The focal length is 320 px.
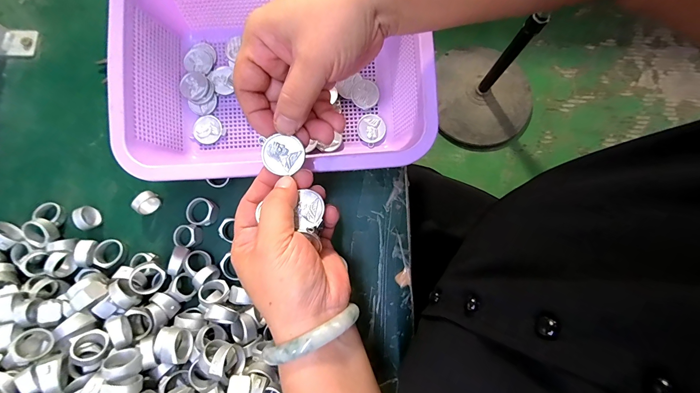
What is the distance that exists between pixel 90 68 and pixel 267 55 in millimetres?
280

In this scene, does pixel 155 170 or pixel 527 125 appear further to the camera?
pixel 527 125

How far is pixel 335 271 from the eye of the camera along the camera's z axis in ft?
0.716

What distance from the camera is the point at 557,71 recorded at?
1157 mm

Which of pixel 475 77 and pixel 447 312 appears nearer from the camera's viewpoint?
pixel 447 312

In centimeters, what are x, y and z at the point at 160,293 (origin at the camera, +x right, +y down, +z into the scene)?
(-17.3, 8.8, 29.2)

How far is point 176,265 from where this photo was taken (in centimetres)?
29.5

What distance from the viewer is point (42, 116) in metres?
0.332

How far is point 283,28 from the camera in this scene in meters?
0.185

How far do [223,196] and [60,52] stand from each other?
245 mm

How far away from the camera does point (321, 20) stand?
178mm

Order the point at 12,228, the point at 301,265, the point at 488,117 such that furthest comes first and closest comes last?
1. the point at 488,117
2. the point at 12,228
3. the point at 301,265

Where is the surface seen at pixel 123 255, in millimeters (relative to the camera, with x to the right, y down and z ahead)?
(-219, 57, 311)

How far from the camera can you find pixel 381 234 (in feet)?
1.055

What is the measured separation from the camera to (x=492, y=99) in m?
1.074

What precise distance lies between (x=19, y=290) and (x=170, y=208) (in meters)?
0.138

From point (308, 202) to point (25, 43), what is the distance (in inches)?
14.97

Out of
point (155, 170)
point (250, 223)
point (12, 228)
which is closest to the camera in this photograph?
point (250, 223)

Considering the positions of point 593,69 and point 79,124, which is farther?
point 593,69

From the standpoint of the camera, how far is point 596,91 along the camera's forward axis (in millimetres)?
1162

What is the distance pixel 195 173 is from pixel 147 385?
17.3cm

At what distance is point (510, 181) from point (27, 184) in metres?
1.144

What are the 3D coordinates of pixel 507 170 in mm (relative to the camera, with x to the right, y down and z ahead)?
(529, -86, 1078)
